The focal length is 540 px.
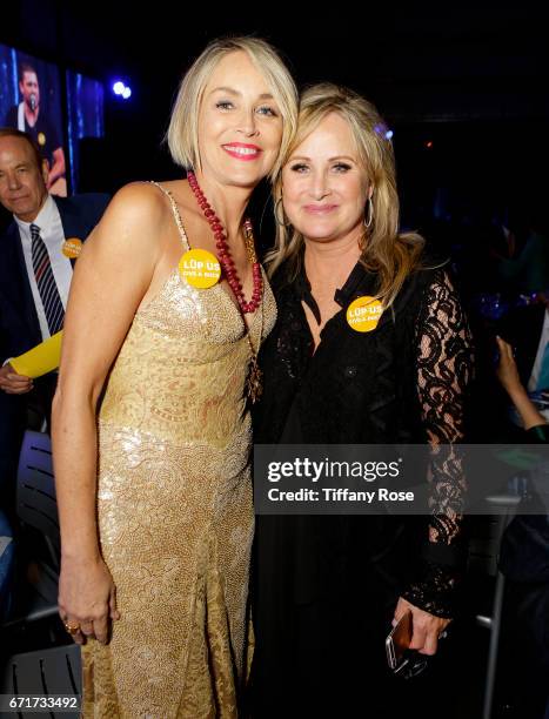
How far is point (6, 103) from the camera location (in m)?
4.66

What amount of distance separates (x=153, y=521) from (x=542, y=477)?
44.0 inches

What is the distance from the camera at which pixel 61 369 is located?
1195 millimetres

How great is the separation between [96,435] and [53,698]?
1063 mm

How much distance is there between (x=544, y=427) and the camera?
6.70 ft

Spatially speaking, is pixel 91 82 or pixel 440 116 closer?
pixel 91 82

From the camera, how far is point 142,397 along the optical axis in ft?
4.22

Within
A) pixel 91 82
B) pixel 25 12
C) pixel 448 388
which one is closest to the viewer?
pixel 448 388

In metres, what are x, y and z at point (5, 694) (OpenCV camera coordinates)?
(-0.83, 1.03, 1.66)

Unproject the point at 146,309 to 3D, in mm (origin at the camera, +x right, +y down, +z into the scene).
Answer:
(-296, -116, 1243)

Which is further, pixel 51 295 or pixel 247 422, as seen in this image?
pixel 51 295

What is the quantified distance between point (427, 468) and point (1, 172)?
284 cm

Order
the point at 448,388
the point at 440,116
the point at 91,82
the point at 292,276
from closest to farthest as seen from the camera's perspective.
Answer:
the point at 448,388 → the point at 292,276 → the point at 91,82 → the point at 440,116

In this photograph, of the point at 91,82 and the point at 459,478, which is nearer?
the point at 459,478

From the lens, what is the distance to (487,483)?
1773mm

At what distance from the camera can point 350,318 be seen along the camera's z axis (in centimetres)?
148

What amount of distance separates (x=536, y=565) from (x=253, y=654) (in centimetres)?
92

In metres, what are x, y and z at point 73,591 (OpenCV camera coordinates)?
(-0.46, 0.54, 1.24)

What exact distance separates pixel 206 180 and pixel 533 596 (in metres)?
1.46

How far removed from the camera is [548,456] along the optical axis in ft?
6.15

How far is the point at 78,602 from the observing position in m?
1.25

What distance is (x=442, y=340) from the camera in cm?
138

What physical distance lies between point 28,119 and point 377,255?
4.85m
